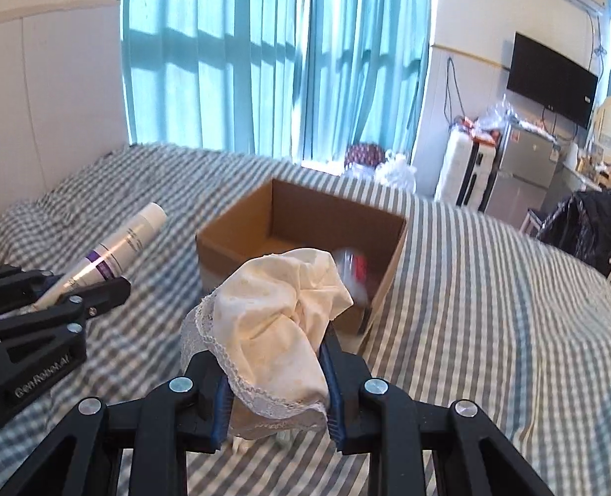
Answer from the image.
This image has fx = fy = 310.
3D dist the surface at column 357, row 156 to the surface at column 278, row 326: 2.2 m.
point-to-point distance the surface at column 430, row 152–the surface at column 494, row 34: 1.1 m.
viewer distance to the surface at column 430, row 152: 2.1 m.
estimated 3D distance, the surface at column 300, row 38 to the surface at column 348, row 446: 2.4 m.
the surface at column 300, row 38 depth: 1.9 m.
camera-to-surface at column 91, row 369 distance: 0.3 m.
